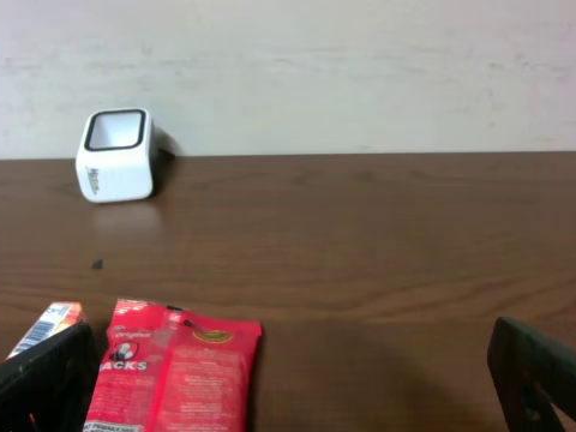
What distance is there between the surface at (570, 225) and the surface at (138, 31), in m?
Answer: approx 0.587 m
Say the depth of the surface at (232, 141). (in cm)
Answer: That's 60.4 cm.
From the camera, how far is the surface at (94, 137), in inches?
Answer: Its depth is about 19.6 in.
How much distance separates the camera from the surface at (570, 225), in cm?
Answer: Roughly 42.9 cm.
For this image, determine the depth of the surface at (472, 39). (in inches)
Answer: It's 20.6 in away.
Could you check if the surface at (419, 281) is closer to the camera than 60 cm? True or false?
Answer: true
